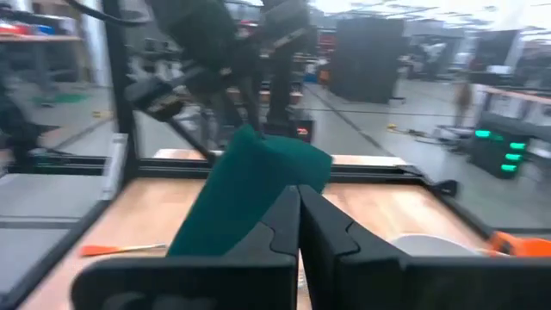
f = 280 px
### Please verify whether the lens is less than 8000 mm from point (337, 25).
yes

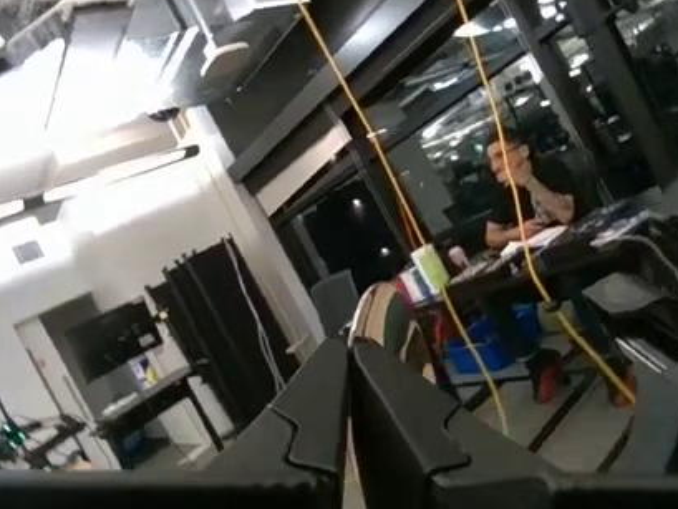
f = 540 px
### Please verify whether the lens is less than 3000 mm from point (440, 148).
no

